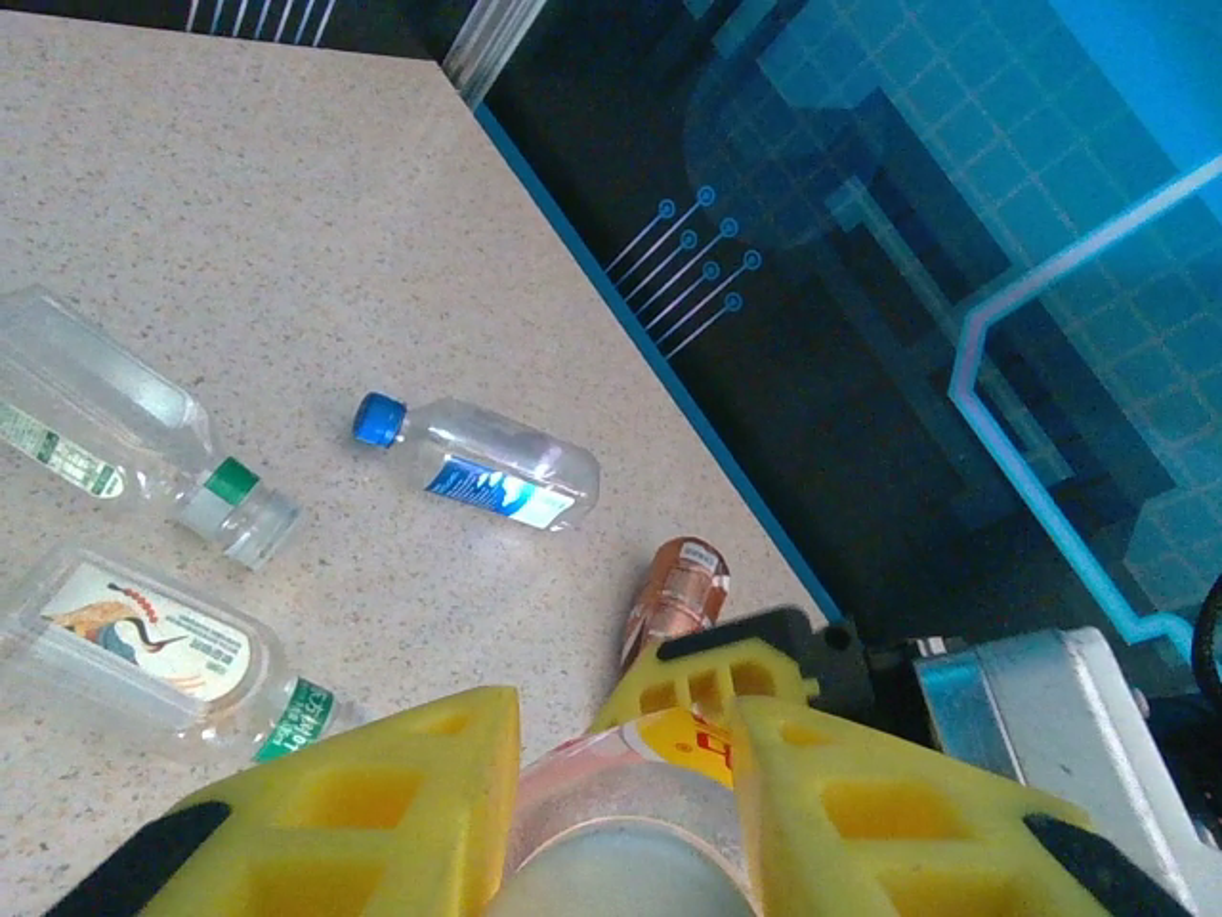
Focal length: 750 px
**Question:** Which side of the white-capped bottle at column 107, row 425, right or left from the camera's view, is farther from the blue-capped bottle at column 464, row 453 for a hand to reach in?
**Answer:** left

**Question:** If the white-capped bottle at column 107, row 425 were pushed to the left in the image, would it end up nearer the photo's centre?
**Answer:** no

